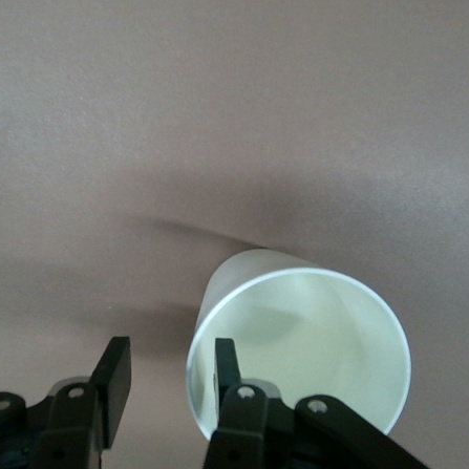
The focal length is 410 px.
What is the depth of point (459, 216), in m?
0.219
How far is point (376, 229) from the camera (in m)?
0.218
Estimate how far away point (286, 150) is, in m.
0.210
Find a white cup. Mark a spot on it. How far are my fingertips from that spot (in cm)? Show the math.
Where the fingertips would meet: at (170, 375), depth ≈ 16.4 cm
White cup: at (313, 333), depth ≈ 21.1 cm
Ahead = object depth - fingertip depth = 21.1 - 16.4 = 4.7 cm
Right of the fingertips ≈ 7.1 cm
Down from the fingertips ≈ -0.4 cm
Straight-line distance = √(ahead² + right² + down²) = √(4.7² + 7.1² + (-0.4)²) = 8.5 cm
